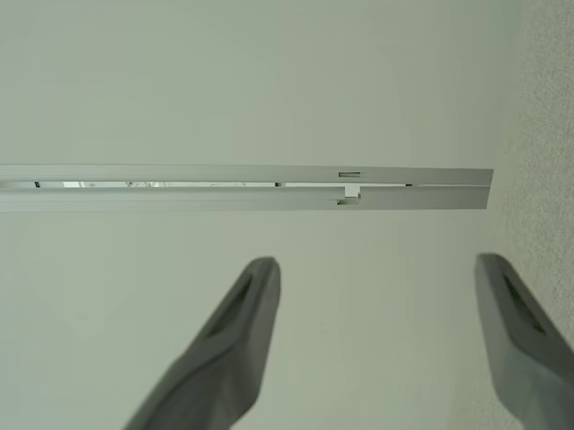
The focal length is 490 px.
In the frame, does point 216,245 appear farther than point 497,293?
Yes

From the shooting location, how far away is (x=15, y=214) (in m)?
0.899

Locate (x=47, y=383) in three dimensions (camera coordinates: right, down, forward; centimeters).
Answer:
(-49.7, 35.6, 109.7)

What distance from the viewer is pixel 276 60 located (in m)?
0.731

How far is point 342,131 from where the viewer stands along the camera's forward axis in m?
0.774

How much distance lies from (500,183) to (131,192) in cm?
63.0

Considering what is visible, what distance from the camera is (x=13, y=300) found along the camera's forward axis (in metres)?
0.991

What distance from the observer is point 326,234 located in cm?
86.4

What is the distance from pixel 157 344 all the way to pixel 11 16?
24.18 inches

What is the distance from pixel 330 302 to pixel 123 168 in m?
0.429

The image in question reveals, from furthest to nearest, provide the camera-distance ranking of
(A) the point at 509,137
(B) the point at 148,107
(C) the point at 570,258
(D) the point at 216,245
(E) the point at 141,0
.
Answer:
(D) the point at 216,245 → (B) the point at 148,107 → (E) the point at 141,0 → (A) the point at 509,137 → (C) the point at 570,258

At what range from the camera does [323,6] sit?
2.256 feet

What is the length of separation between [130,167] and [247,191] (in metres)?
0.189

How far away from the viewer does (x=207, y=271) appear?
3.031 ft

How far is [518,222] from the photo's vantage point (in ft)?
1.112

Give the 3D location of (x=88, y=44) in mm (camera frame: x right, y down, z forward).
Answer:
(-279, -243, 753)

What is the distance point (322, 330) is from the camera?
0.967 metres

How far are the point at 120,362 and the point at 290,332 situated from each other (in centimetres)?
35.9

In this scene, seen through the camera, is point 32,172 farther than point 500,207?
Yes

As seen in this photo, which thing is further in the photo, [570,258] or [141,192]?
[141,192]

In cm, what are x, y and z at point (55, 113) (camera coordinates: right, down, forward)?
(-34.7, -15.3, 80.9)

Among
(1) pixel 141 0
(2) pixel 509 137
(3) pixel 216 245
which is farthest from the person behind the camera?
(3) pixel 216 245

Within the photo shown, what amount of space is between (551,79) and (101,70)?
0.656m
